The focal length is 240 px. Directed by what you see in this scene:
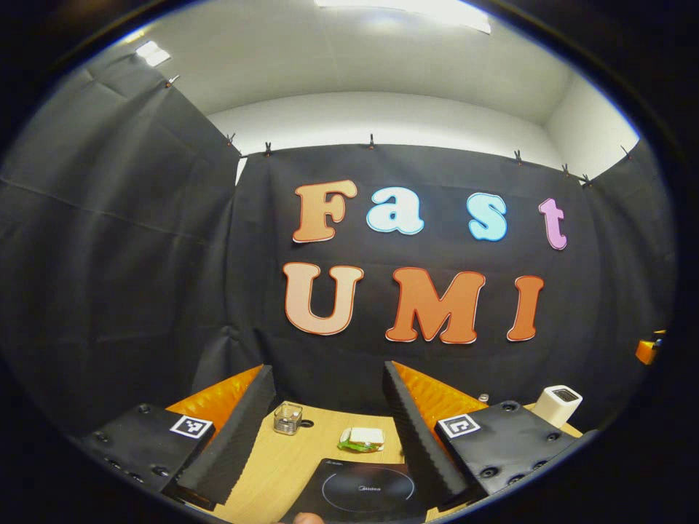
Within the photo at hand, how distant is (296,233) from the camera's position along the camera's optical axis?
0.917 meters

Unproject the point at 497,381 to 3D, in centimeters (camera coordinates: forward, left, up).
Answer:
(65.3, -59.0, -51.4)

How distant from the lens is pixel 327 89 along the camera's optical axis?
116.8 centimetres

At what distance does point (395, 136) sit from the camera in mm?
987

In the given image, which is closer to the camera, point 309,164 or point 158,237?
point 158,237

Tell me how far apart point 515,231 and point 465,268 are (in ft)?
0.990

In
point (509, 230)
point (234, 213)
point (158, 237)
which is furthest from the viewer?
point (234, 213)

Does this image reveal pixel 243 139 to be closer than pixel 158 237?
No

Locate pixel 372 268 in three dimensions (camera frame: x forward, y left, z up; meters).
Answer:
(0.829, -0.082, -0.028)

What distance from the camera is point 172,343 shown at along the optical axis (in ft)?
1.806

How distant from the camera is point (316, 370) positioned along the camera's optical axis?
803mm

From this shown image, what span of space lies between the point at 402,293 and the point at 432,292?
0.356ft

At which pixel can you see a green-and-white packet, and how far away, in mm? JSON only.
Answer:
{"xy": [362, 439], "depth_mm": 489}

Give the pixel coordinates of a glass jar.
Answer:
[288,419]

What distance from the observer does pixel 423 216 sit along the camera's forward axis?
0.831m

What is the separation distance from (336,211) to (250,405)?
2.876 feet

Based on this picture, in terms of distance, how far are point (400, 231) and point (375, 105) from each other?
3.108 feet

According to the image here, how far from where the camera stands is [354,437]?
493mm

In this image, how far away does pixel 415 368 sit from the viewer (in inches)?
28.78

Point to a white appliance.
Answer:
(558,404)

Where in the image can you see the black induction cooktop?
[362,487]
